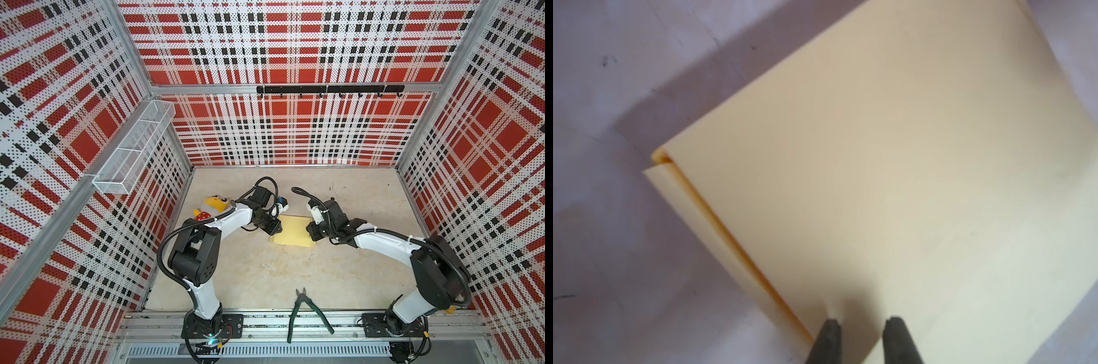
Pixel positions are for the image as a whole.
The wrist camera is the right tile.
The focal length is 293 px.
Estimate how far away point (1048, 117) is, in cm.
12.3
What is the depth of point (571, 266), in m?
0.117
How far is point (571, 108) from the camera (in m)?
0.117
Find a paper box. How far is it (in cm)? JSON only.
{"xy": [914, 183], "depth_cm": 10.7}
